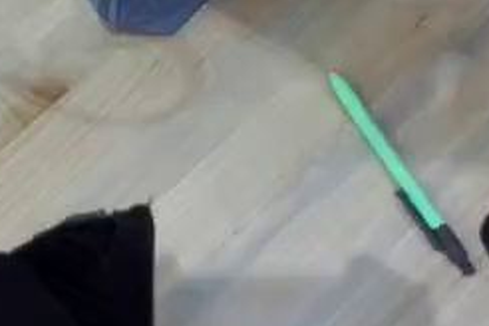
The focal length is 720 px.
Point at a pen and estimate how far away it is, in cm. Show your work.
Pixel: (396, 173)
Edge pixels: (330, 74), (466, 273)
Span in the image = √((466 - 330)² + (273 - 74)²) = 241 px
Physical span ≈ 14.4 cm
Depth = focal length × physical span / span in the image = 720 × 14.4 / 241 = 43.0 cm
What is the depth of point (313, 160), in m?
0.45
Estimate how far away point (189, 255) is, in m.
0.44
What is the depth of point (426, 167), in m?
0.45
